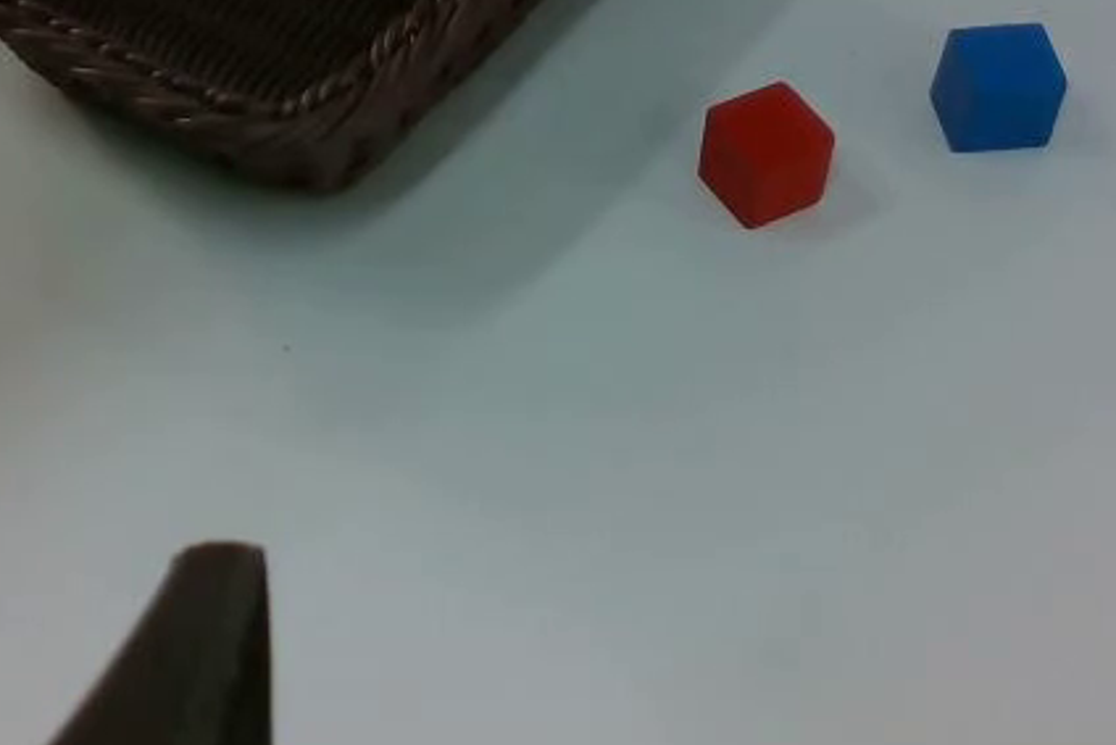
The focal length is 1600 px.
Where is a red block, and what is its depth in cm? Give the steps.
Location: (767, 148)
Endpoints: (704, 178), (829, 130)
Span in pixels = √((829 − 704)² + (178 − 130)²) = 134 px
Actual span ≈ 4.1 cm
Distance = focal length × actual span / span in pixels = 1600 × 4.1 / 134 = 49.0 cm
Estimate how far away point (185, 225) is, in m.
0.52
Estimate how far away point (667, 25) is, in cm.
56.6
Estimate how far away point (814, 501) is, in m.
0.44
